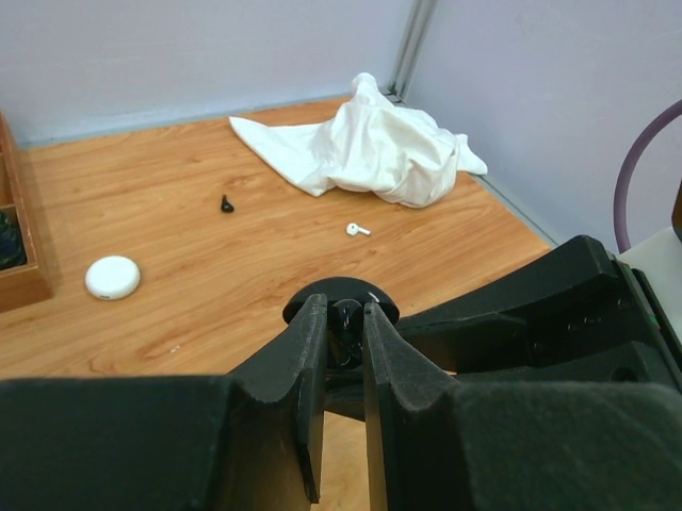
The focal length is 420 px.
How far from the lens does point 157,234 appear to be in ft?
1.578

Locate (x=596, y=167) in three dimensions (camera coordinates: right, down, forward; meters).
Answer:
(0.377, -0.139, 0.624)

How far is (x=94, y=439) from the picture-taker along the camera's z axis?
1.22 inches

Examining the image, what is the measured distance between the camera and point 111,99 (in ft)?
1.886

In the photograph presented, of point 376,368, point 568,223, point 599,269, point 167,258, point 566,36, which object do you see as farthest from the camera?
point 568,223

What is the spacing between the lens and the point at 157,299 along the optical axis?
42.7 centimetres

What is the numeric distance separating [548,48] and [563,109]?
93mm

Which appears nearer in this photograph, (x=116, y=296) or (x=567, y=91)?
(x=116, y=296)

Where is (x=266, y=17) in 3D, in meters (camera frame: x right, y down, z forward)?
(-0.121, -0.362, 0.617)

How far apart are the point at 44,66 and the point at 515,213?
0.714 metres

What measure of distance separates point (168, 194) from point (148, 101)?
183mm

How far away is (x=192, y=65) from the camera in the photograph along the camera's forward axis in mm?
606

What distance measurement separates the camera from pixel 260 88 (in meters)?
0.703

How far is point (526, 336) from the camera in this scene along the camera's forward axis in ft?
0.606

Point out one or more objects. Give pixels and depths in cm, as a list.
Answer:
- black earbud [347,317]: 15.1 cm

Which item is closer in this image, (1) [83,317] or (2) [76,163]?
(1) [83,317]

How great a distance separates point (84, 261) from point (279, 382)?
450 millimetres

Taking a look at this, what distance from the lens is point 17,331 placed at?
14.81 inches
